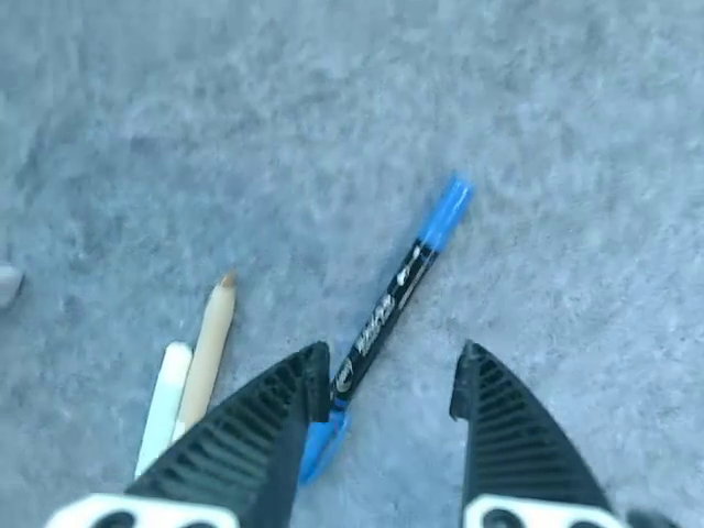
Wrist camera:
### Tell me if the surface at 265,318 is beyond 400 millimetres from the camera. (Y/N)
N

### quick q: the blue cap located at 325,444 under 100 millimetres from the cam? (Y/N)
N

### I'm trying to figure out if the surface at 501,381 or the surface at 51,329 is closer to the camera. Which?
surface at 501,381

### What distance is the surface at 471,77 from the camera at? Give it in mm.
169

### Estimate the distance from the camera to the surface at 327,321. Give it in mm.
195

